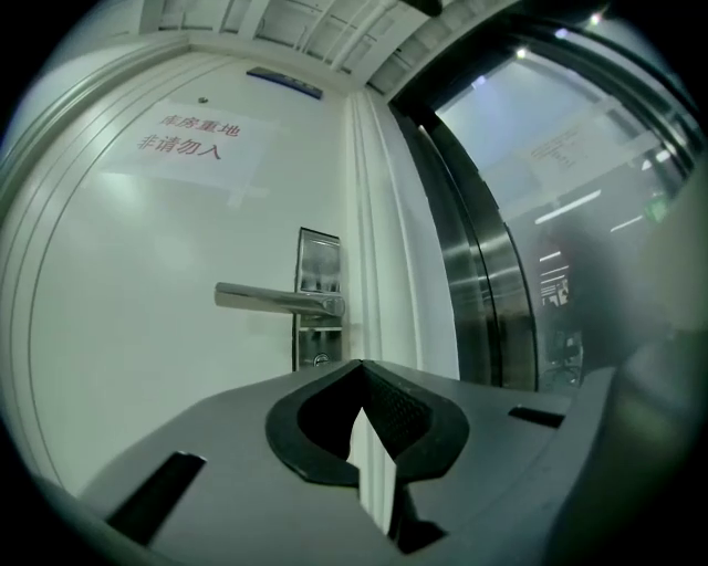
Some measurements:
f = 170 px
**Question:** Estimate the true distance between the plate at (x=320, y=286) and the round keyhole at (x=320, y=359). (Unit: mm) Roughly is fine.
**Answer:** ~99 mm

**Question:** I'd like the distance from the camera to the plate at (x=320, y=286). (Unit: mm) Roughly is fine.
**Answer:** ~234 mm

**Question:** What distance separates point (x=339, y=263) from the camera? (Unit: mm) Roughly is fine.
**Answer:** ~263 mm

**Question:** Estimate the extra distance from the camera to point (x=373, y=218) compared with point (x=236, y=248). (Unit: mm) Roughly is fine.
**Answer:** ~109 mm

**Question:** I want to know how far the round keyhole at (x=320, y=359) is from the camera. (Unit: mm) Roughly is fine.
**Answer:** ~202 mm

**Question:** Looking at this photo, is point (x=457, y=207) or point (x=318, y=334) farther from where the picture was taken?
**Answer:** point (x=457, y=207)

